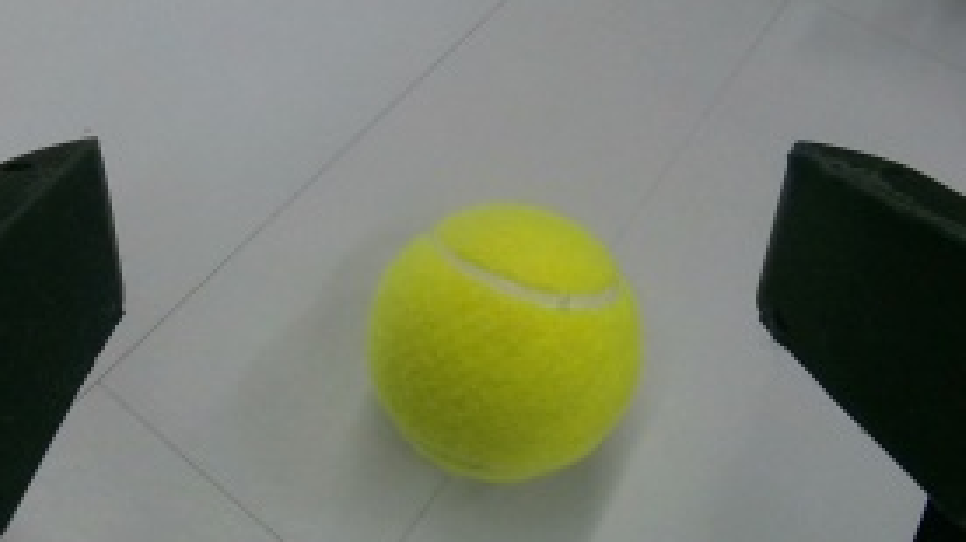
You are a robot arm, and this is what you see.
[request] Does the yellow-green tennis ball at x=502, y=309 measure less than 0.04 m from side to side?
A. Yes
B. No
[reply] B
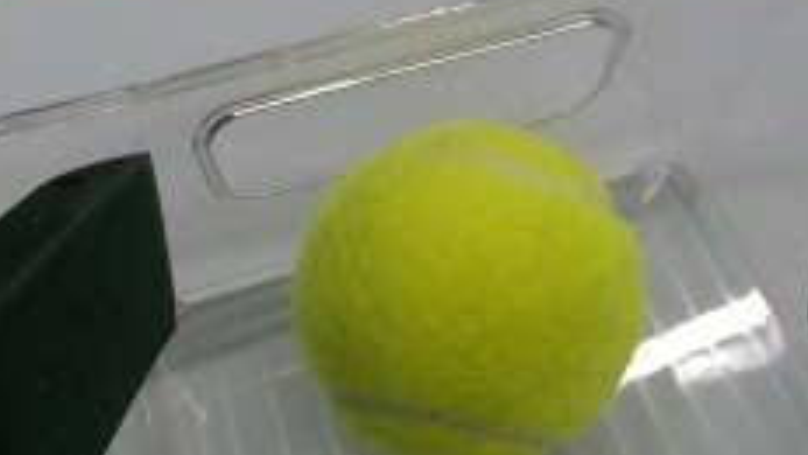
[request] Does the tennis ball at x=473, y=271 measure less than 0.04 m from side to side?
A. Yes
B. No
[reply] B
